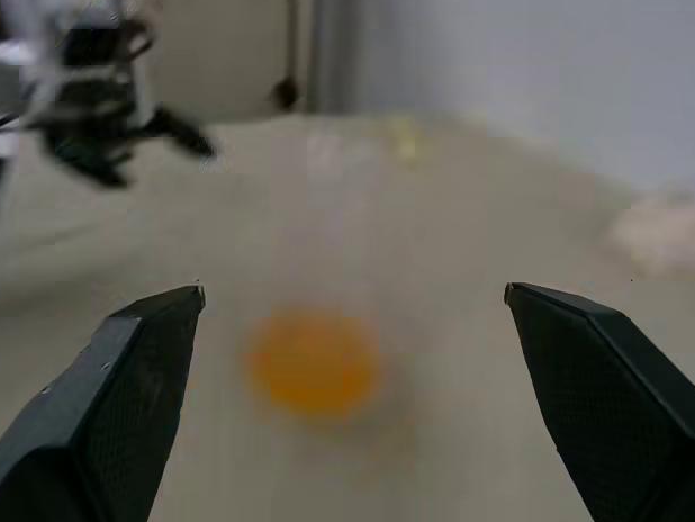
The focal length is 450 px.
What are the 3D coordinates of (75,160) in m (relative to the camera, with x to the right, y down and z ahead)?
(-0.169, -0.063, 0.270)

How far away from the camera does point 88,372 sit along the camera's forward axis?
0.200ft

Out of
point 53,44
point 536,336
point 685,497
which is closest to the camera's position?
point 685,497

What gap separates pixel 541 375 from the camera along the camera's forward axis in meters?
0.087

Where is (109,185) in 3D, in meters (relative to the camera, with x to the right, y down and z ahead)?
(-0.151, -0.048, 0.277)

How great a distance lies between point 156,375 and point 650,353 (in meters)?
0.078

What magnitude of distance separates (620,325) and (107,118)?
1.015 feet

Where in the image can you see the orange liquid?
(314, 360)

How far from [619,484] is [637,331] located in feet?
0.077

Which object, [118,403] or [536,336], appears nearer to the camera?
[118,403]

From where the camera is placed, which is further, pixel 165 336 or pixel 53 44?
pixel 53 44

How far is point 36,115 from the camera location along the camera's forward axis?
0.863 ft

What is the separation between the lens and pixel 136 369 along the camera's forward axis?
0.217 feet

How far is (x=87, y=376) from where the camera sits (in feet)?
0.199

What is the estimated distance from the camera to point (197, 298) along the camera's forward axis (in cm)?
9.9

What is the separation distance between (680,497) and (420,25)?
905 millimetres

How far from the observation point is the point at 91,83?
269 millimetres

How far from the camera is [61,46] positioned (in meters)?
0.251
